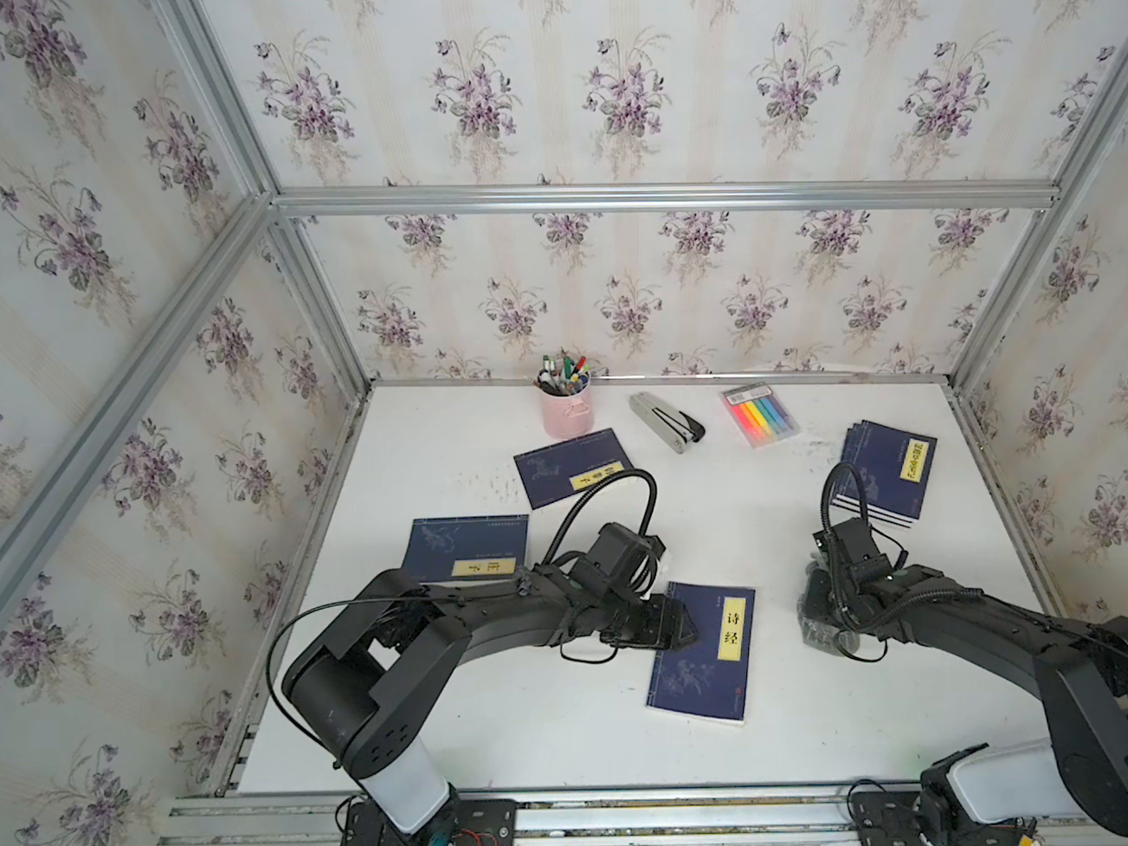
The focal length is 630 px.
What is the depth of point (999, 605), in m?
0.57
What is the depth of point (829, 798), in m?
0.78
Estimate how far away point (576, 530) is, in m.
0.75
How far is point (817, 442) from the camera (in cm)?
114.3
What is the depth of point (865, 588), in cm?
68.5
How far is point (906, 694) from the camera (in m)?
0.86
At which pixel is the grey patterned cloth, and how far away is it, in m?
(818, 635), 0.901 m
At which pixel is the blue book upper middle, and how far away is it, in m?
(895, 462), 1.082 m
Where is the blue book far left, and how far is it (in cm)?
(447, 550), 98.4 cm
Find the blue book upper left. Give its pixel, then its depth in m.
(554, 473), 1.086 m
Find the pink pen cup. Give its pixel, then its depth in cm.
(567, 419), 108.1 cm
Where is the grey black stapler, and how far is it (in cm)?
(677, 435), 112.0 cm
